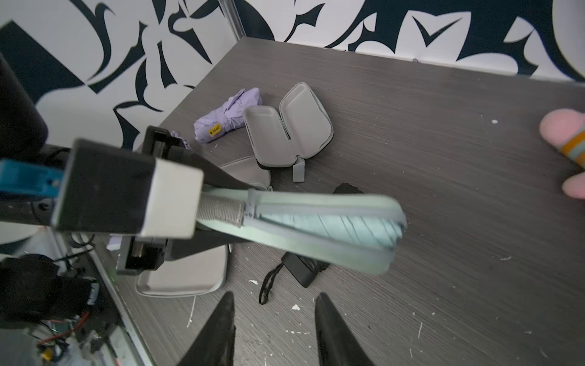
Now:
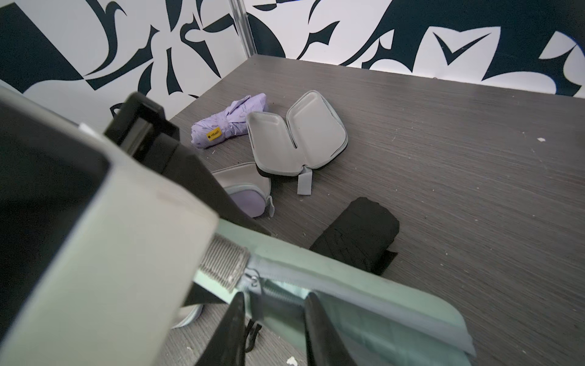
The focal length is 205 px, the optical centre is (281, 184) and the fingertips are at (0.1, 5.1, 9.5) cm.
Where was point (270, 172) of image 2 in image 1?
[268, 166]
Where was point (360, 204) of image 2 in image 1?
[342, 187]
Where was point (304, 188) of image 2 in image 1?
[299, 176]
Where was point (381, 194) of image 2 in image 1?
[362, 177]
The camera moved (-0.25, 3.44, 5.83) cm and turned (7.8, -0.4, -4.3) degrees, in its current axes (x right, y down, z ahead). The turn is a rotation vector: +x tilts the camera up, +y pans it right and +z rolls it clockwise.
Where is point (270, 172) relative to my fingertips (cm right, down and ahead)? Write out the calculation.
Same point in image 1: (268, 166)
Lens distortion: small
With the camera's turn undone = (268, 166) rotated by (-7.8, 0.4, 4.3) degrees = (270, 193)
Shift in y = 193 - 172 = 21 px
Pixels from centre = 193 - 184 = 9 px
Depth = (focal length · move down - pixels from centre · move ahead) / shift = (205 · 3.44 - 9 · 5.83) / 21 = (705.2 - 52.47) / 21 = 652.73 / 21 = 31.1 cm
Right of the camera ≈ -1.8 cm
Down from the camera ≈ -1.7 cm
Offset = (right, down, depth) - fingertips = (-1.8, -1.7, 31.1) - (0.1, 5.1, 9.5) = (-1.9, -6.8, 21.6) cm
Would the fingertips close on that exact spot? no
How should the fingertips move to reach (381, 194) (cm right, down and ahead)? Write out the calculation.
Same point in image 1: (362, 177)
Lens distortion: small
With the camera's turn undone = (362, 177) rotated by (-7.8, 0.4, 4.3) degrees = (363, 211)
Shift in x = 363 - 381 = -18 px
Pixels from centre = 363 - 281 = 82 px
Depth = (focal length · move right - pixels from centre · move ahead) / shift = (205 · (-0.25) - 82 · 5.83) / (-18) = (-51.25 - 478.06) / (-18) = -529.31 / (-18) = 29.4 cm
Right of the camera = (x - centre x) · depth / focal length = (381 - 281) · 29.4 / 205 = 14.3 cm
Down from the camera = (y - centre y) · depth / focal length = (194 - 184) · 29.4 / 205 = 1.4 cm
Offset = (right, down, depth) - fingertips = (14.3, 1.4, 29.4) - (0.1, 5.1, 9.5) = (14.2, -3.7, 19.9) cm
Would the fingertips close on that exact spot? no
